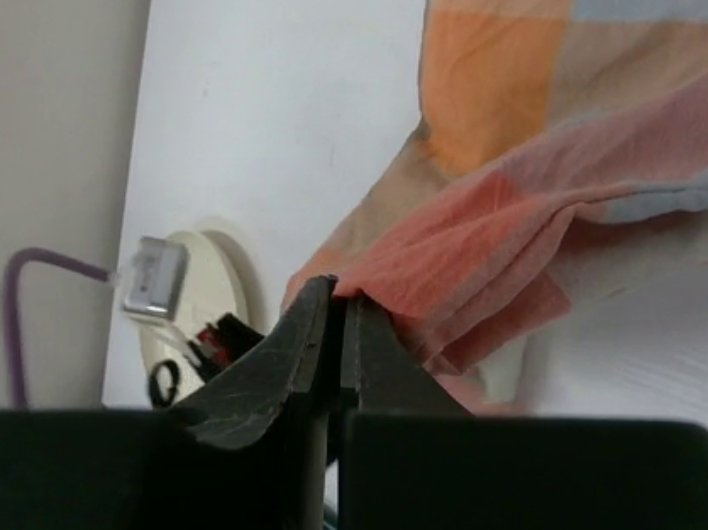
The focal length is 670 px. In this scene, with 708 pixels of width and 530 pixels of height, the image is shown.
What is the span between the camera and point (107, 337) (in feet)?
2.919

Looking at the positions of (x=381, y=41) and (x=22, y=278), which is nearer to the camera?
(x=381, y=41)

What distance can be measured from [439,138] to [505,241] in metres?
0.292

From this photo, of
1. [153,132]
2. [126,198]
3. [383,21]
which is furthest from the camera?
[126,198]

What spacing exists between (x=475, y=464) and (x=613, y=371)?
0.367 meters

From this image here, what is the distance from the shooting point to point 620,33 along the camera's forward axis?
33.9 cm

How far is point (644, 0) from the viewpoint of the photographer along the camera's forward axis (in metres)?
0.332

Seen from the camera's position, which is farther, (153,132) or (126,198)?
(126,198)

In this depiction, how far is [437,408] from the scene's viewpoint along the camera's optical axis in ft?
0.258

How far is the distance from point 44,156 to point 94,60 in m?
0.127

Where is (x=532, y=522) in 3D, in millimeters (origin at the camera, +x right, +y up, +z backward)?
(8, -12, -31)

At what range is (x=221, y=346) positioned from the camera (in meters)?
0.365

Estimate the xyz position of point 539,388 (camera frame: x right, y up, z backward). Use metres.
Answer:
(0.112, -0.074, -0.406)

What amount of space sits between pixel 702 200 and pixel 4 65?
2.366 feet

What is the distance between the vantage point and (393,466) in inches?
1.29

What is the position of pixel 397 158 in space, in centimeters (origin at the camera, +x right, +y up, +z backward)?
(3.1, 7.7, -47.2)

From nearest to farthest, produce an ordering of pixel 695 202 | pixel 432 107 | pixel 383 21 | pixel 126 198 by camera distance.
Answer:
pixel 695 202 → pixel 432 107 → pixel 383 21 → pixel 126 198

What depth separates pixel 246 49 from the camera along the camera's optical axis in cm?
63.3

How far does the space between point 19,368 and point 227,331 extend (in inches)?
22.28

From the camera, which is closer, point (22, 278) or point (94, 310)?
point (22, 278)

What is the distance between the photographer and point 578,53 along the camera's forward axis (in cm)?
35.5

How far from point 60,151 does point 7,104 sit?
7.9cm

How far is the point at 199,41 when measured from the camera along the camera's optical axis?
695 mm
